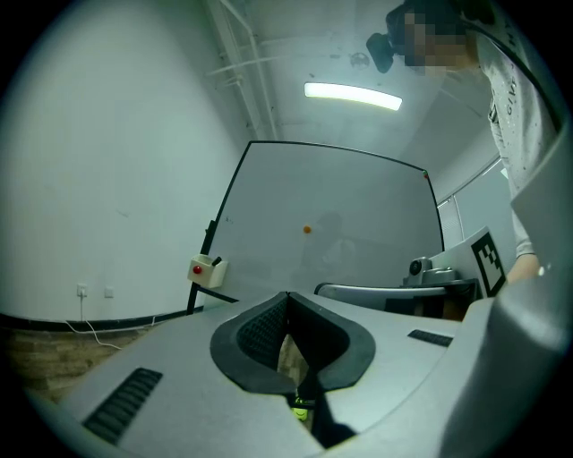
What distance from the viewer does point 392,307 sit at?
0.069 meters

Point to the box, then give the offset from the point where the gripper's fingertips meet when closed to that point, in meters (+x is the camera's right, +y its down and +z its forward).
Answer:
[207,271], offset (-0.322, 0.121, 0.374)

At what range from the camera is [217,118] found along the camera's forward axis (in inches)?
62.70

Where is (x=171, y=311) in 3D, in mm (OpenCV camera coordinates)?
(-1615, 1188, 1384)

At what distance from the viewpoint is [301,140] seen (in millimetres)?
2729

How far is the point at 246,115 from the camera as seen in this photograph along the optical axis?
7.015ft

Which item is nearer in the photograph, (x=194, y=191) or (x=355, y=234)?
(x=355, y=234)

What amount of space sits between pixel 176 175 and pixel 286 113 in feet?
7.510

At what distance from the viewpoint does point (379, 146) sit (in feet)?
7.712

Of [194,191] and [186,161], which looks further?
[194,191]

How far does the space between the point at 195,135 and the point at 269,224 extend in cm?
178.2

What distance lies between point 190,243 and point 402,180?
2397 millimetres

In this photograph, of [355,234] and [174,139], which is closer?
[355,234]

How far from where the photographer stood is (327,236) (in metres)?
0.603

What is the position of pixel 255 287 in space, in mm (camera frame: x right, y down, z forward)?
(-131, 261, 555)

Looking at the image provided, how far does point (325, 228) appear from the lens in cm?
61.5

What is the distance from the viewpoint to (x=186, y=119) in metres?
1.152

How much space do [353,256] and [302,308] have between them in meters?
0.570
